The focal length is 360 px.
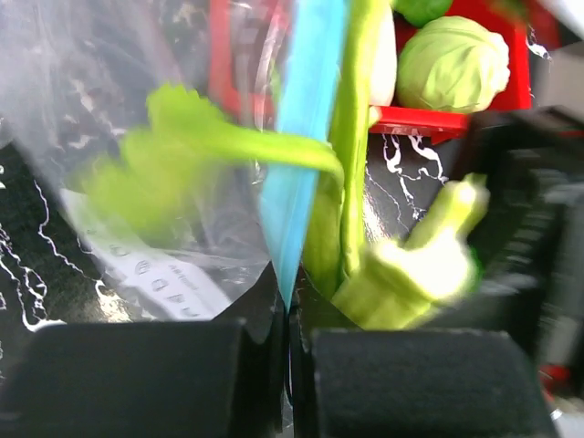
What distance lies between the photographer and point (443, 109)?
318 mm

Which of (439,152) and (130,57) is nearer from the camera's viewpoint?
(130,57)

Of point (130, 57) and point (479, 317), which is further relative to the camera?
point (130, 57)

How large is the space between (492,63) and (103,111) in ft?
1.09

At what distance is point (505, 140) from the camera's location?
124 millimetres

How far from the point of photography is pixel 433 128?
30.3cm

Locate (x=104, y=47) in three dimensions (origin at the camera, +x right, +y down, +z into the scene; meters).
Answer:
(-0.158, -0.146, 0.295)

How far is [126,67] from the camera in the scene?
0.979ft

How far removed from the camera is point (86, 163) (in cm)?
29.3

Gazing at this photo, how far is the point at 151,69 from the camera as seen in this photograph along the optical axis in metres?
0.30

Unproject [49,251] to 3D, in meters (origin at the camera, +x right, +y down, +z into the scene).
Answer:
(-0.194, 0.023, 0.281)

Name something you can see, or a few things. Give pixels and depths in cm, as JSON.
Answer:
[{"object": "bag", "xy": [109, 73], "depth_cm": 29.8}, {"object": "basket", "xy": [429, 119], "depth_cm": 29.7}]

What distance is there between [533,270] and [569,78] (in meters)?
0.49

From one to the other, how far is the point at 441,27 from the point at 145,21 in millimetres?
255

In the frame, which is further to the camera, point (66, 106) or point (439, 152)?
point (439, 152)

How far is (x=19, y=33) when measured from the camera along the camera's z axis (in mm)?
278

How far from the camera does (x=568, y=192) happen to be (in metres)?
0.09
